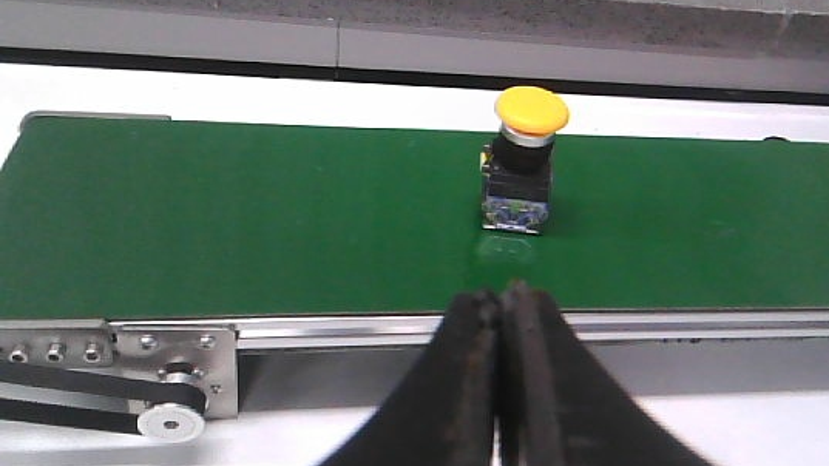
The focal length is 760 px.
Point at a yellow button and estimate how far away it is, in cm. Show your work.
Position in the image: (530, 110)
Opposite edges: (496, 111), (567, 111)
Span in the image = 567 - 496 = 71 px
True span: about 3.7 cm
Distance = focal length * true span / span in the image = 760 * 3.7 / 71 = 39.6 cm
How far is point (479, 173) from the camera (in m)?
0.447
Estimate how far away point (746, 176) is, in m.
0.483
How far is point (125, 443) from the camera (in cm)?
36.0
